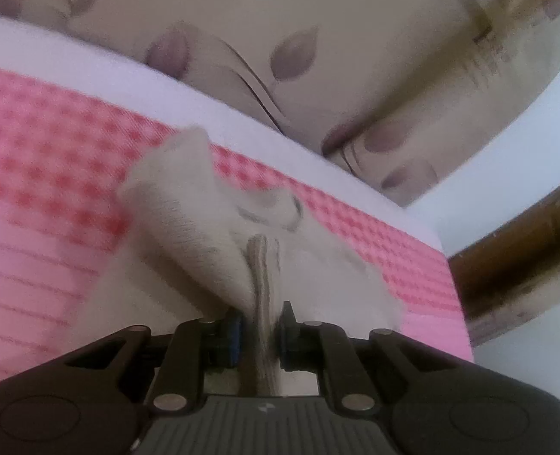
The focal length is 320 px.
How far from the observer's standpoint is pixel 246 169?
34.8 centimetres

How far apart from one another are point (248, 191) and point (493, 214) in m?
0.739

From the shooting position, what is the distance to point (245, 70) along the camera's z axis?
14.43 inches

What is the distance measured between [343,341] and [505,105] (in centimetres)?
55.3

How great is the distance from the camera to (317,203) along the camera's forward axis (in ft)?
1.324

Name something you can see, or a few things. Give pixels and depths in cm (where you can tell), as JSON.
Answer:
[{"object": "pink checked sheet", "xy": [12, 140], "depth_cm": 18.3}, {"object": "small beige garment", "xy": [192, 213]}]

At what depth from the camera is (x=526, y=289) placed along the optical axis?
0.984 metres

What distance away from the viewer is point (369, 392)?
0.064 metres

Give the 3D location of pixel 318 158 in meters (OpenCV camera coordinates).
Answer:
(0.059, -0.104, 0.481)

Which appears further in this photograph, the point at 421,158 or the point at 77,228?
the point at 421,158

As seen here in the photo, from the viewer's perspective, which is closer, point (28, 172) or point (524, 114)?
point (28, 172)

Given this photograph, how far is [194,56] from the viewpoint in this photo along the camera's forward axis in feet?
1.101

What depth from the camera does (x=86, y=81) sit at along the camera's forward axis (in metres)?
0.263

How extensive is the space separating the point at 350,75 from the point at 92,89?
0.314 metres

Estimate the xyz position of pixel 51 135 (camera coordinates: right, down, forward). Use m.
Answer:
(-0.191, -0.079, 0.213)

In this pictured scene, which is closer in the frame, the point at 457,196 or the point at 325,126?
the point at 325,126

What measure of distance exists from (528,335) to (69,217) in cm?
159.7

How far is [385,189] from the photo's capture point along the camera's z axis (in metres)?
0.590
